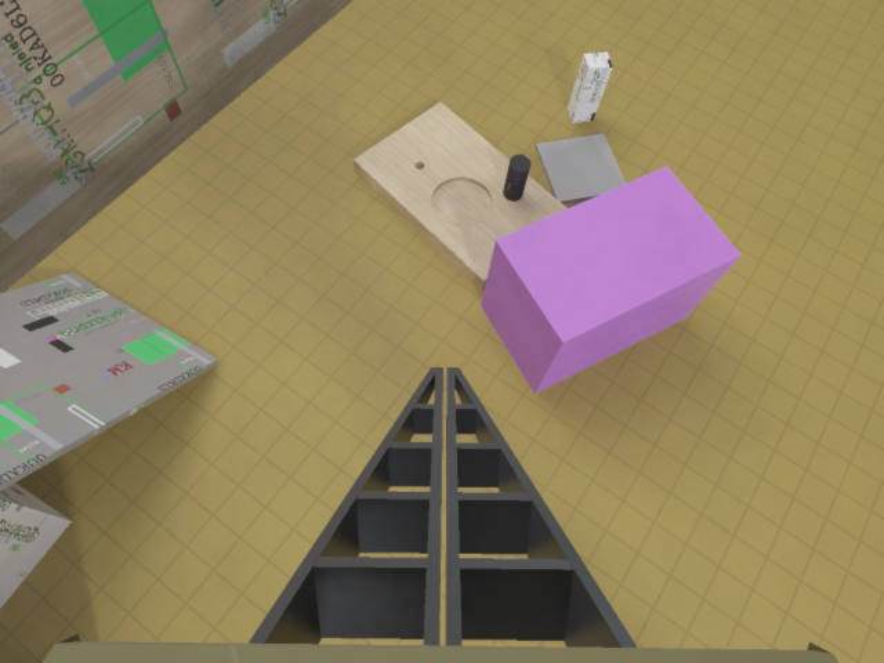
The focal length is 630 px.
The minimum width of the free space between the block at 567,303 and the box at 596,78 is 4.4 in.
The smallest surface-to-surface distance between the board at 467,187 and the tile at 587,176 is 0.2 in.
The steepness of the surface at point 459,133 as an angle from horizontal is 0 deg.
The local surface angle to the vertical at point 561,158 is 90 deg.
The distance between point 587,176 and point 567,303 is 6.9 in.
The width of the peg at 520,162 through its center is 0.6 in.
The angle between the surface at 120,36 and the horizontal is 90 deg.
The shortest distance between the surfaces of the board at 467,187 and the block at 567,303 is 0.4 in.
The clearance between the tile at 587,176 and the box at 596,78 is 0.6 in.
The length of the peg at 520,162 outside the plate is 1.3 in.
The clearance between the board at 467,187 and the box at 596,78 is 2.9 in.
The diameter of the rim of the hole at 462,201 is 1.7 in.
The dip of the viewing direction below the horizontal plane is 65 deg.
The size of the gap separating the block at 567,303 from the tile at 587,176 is 1.6 in.
